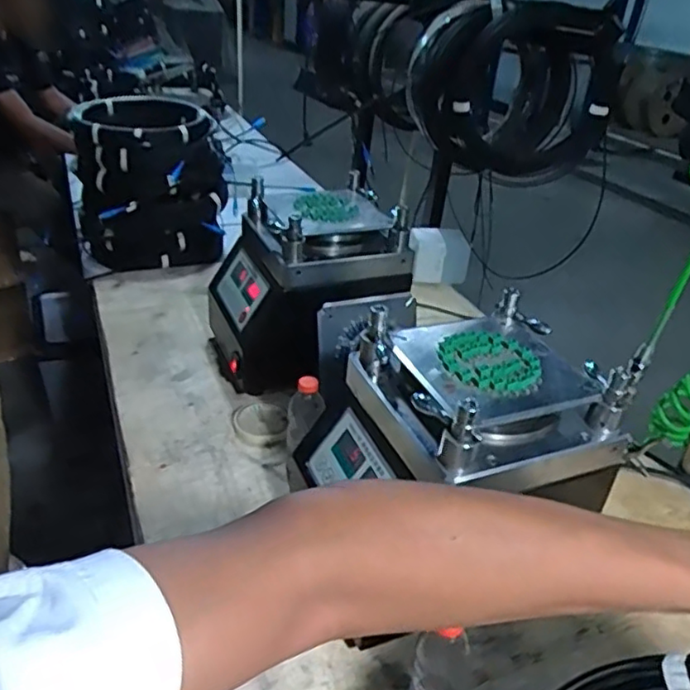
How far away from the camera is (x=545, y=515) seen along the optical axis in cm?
31.6

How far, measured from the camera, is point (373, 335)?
673mm

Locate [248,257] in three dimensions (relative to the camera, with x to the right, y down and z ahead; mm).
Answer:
(-156, -141, 1017)

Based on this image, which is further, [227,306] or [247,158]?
[247,158]

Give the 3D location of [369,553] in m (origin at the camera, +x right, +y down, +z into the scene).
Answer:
(0.011, 0.094, 0.284)

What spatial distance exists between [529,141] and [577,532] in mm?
1323

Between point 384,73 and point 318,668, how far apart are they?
1305 mm

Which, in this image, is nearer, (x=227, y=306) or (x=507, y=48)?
(x=227, y=306)

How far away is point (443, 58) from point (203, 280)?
0.67m

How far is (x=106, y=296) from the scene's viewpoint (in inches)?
50.39

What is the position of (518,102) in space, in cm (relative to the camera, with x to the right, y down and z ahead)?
(38.9, -54.4, 140.7)

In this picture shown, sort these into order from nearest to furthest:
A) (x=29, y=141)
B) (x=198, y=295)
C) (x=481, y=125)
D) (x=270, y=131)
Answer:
(x=198, y=295)
(x=481, y=125)
(x=29, y=141)
(x=270, y=131)

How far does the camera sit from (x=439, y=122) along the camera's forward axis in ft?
4.49

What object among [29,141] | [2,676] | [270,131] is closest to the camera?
[2,676]

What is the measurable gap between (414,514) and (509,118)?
130.6 centimetres

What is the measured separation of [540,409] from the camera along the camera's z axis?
582mm

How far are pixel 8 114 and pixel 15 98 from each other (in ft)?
0.21

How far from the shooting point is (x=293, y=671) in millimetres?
630

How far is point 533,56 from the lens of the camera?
1.33m

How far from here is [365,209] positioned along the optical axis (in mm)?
1035

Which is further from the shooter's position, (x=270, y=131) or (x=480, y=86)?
(x=270, y=131)

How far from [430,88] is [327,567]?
1.23 meters

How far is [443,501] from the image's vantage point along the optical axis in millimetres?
306
